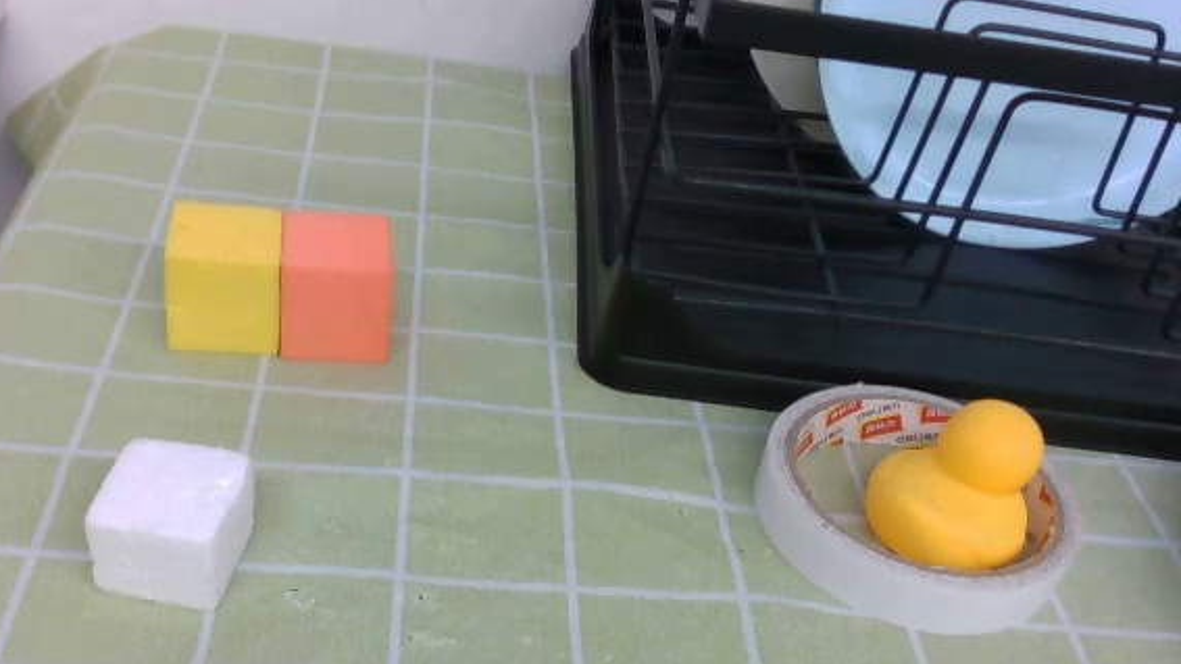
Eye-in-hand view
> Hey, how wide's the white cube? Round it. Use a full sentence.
To grasp the white cube, the gripper must open about 5cm.
